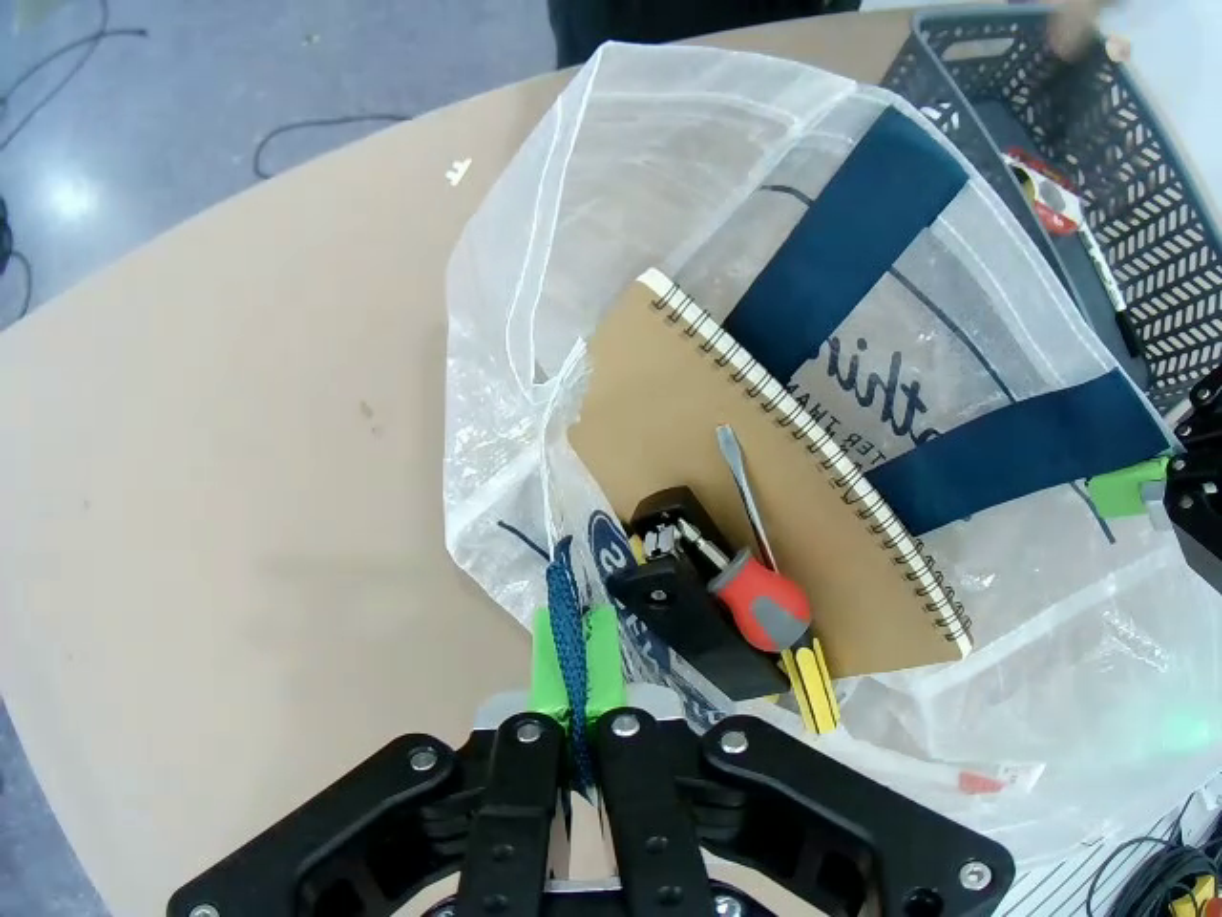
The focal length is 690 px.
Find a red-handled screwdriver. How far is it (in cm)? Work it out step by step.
Pixel: (770, 610)
Edges: (679, 520), (798, 638)
Apparent size = sqrt((798 - 679)**2 + (638 - 520)**2) = 168 px
Physical size ~ 6.4 cm
Distance = focal length * physical size / apparent size = 690 * 6.4 / 168 = 26.3 cm
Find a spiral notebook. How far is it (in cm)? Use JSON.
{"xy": [673, 377], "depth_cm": 24.1}
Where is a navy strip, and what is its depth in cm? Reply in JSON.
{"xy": [898, 180], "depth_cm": 18.8}
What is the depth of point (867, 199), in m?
0.20
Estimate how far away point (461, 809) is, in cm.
9.5
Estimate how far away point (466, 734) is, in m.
0.35
